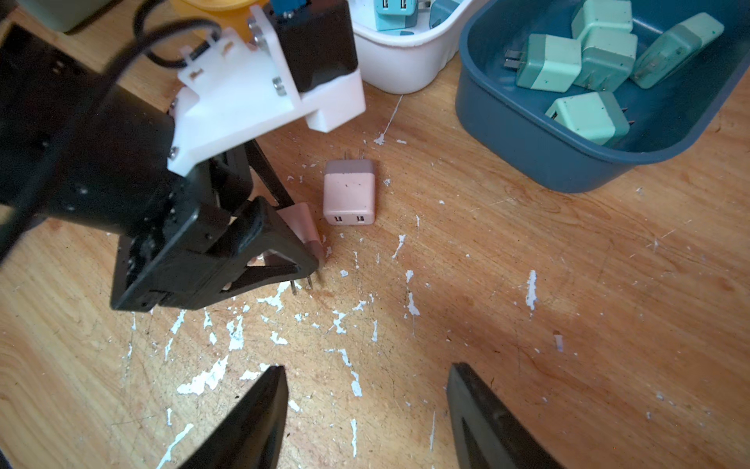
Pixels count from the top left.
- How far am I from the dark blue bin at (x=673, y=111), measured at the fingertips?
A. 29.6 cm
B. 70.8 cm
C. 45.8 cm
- A
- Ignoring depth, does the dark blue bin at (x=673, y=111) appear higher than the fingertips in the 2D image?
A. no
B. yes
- B
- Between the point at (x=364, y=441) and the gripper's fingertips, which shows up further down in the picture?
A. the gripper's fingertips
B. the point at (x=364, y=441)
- B
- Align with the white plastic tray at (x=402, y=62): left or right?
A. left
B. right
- B
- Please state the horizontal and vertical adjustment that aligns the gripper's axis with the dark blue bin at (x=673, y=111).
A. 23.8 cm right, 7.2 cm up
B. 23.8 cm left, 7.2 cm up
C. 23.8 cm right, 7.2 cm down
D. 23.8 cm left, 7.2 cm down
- A
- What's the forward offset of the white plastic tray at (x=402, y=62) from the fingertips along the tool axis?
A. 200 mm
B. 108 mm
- A
